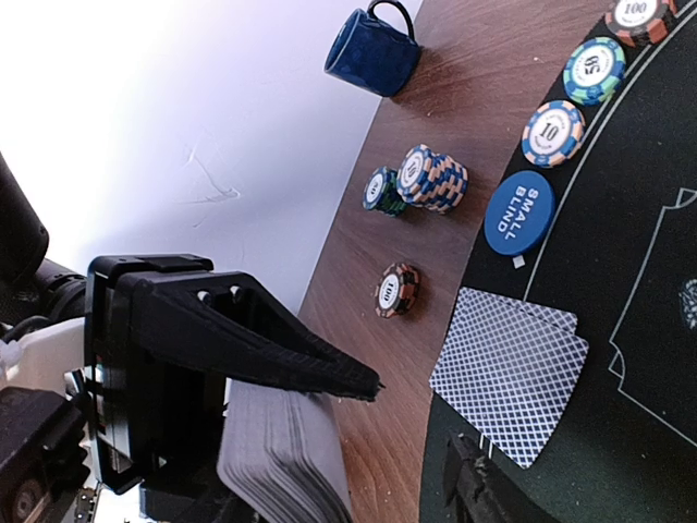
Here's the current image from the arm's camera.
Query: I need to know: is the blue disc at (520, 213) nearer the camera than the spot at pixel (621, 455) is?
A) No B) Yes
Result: A)
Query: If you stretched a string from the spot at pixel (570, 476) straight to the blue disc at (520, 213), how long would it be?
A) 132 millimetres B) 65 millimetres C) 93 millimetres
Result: A)
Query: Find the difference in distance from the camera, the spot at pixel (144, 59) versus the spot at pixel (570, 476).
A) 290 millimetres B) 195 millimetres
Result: A)
